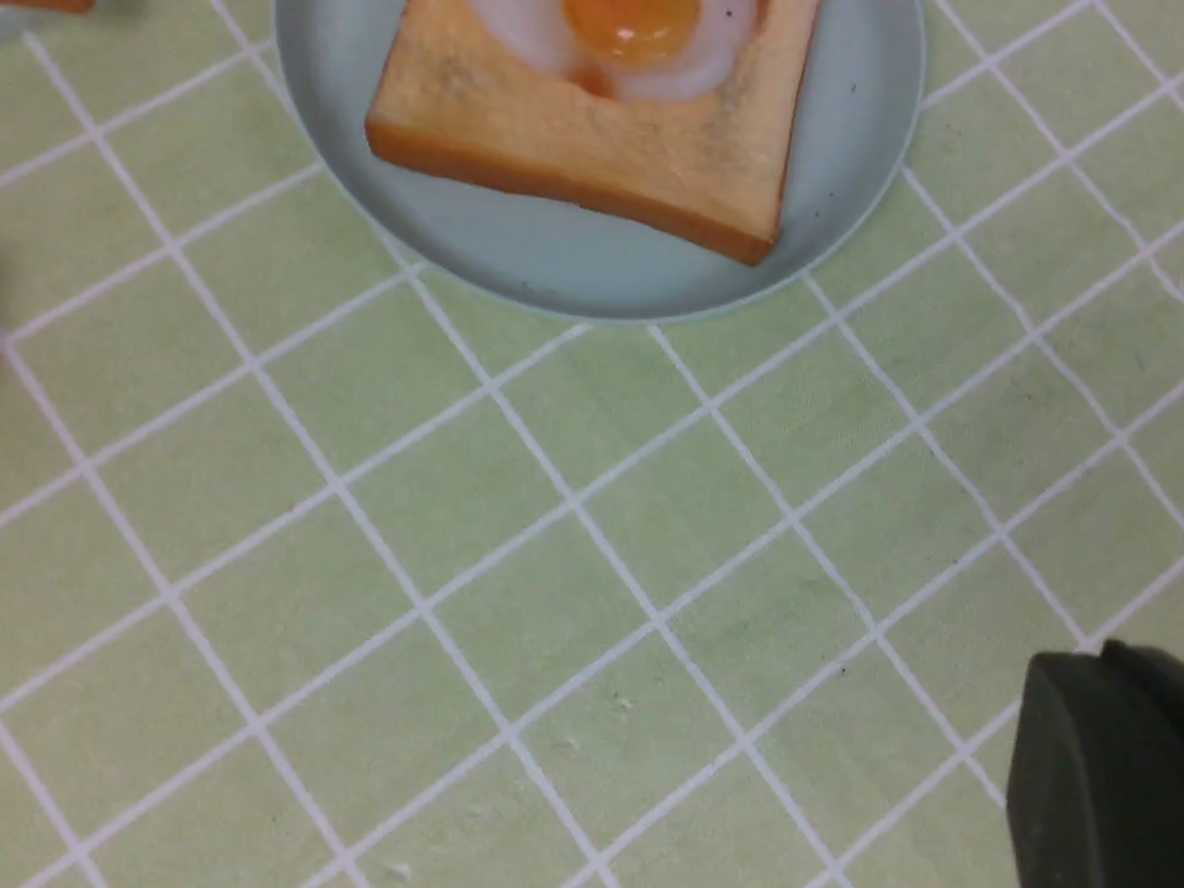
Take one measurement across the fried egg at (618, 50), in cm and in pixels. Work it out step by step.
Physical size ~ 6.6 cm
Opposite edges: (508, 50), (741, 50)
Size in the image = 741 - 508 = 233 px
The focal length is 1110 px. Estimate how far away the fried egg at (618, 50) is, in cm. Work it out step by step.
Distance = focal length * physical size / size in the image = 1110 * 6.6 / 233 = 31.4 cm
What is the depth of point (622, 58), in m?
0.313
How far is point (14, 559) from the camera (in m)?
0.284
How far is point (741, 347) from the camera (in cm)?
33.4
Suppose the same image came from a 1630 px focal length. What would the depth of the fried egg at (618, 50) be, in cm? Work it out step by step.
Distance = focal length * physical size / size in the image = 1630 * 6.6 / 233 = 46.2 cm
